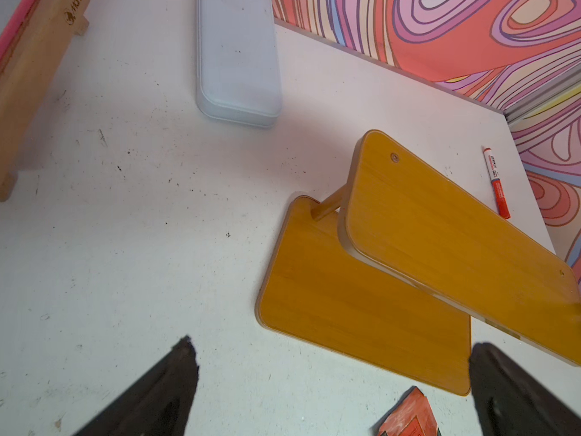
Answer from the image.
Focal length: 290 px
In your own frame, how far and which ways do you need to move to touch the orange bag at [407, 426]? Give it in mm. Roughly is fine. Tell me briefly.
The orange bag at [407, 426] is 79 millimeters to the right, 250 millimeters down and 104 millimeters forward.
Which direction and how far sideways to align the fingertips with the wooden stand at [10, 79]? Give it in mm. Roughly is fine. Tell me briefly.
My estimate is 205 millimeters to the left.
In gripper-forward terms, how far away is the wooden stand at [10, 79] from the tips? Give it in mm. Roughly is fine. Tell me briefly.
131 millimeters from the fingertips.
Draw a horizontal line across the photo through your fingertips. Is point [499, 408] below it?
Yes.
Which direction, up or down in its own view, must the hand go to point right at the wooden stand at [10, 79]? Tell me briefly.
Up, as the camera sees it.
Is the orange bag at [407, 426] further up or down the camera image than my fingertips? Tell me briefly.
The orange bag at [407, 426] is further down in the camera image.
